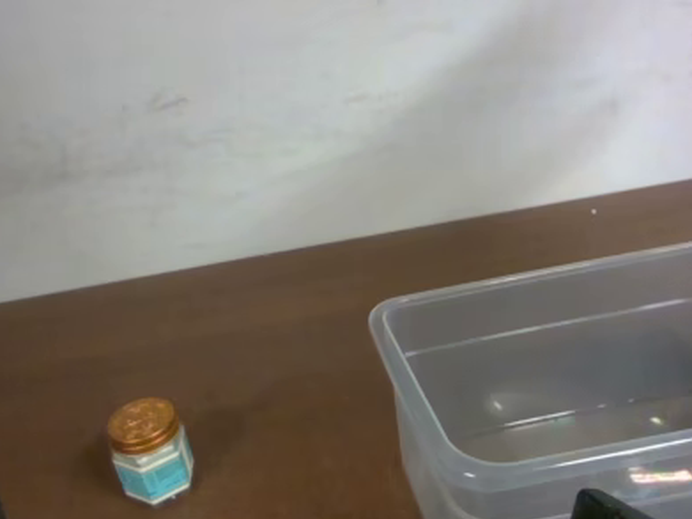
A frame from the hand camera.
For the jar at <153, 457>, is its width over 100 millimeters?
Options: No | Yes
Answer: No
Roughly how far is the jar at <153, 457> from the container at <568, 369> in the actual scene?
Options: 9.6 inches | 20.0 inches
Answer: 9.6 inches
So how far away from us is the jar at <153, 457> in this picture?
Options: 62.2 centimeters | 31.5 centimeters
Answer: 31.5 centimeters
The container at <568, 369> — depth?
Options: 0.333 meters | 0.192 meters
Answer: 0.333 meters
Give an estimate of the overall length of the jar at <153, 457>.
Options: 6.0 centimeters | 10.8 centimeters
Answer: 6.0 centimeters
